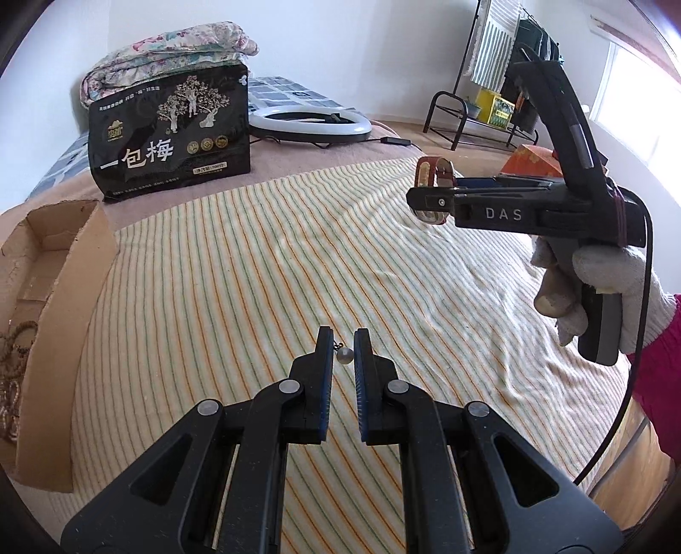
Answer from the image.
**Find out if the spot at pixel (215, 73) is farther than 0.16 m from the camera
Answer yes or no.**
Yes.

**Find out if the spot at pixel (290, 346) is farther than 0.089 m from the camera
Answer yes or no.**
Yes.

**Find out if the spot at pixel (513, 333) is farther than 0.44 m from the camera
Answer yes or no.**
No.

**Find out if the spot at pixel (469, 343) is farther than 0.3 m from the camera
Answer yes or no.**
No.

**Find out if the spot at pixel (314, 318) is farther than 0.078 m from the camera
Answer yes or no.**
Yes.

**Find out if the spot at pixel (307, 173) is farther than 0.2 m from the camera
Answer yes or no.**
Yes.

